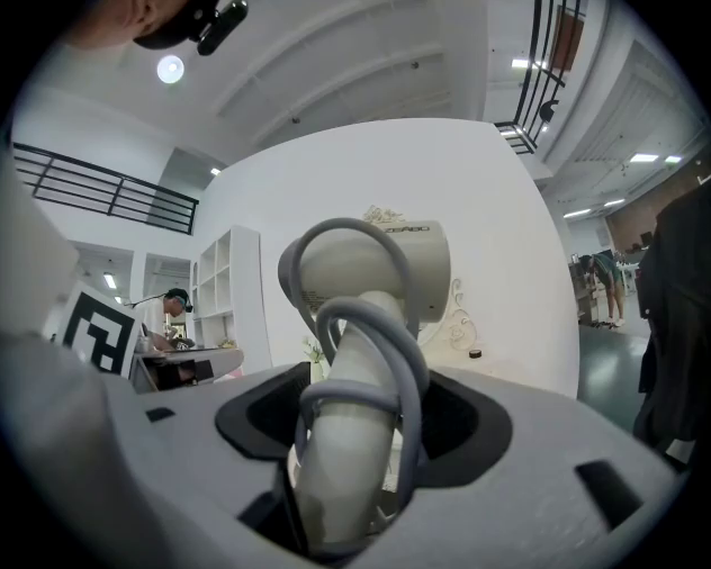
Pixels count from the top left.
Query: Please report the distance between the lens and the spot at <385, 386>. I need it in mm. Reply in plain English.
Result: Its depth is about 75 mm.
Query: Please report the distance between the lens and the spot at <385, 276>. I need it in mm. Reply in plain English.
Result: Its depth is about 107 mm.
Query: Please report the distance between the lens and the spot at <246, 261>. I need it in mm. Reply in plain English.
Result: Its depth is about 1164 mm.
Query: Please report the distance between the lens and the spot at <484, 366>. I need it in mm. Reply in plain English.
Result: Its depth is about 570 mm.
Query: Please report the distance between the lens and the spot at <316, 297>. I need it in mm. Reply in plain English.
Result: Its depth is about 121 mm.
Query: Please report the distance between the lens and the spot at <302, 138>. I need it in mm. Reply in plain English.
Result: Its depth is about 1226 mm.
